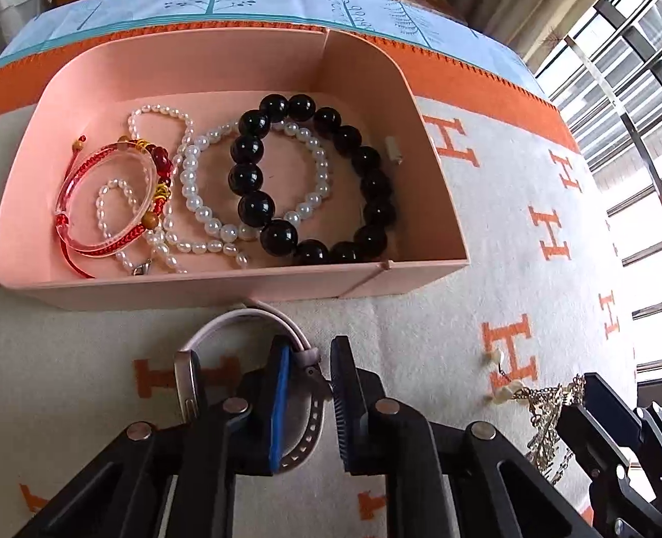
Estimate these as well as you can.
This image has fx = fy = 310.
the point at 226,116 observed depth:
149 mm
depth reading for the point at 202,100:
148 mm
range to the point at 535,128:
253 mm
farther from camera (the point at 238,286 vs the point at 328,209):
the point at 328,209
